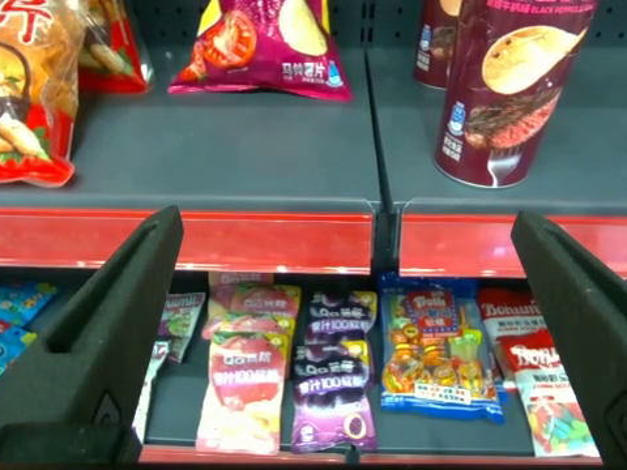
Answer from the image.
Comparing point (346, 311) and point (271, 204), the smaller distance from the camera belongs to point (271, 204).
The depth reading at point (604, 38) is 46.2 cm.
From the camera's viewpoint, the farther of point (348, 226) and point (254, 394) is point (254, 394).
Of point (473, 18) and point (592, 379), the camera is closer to point (592, 379).
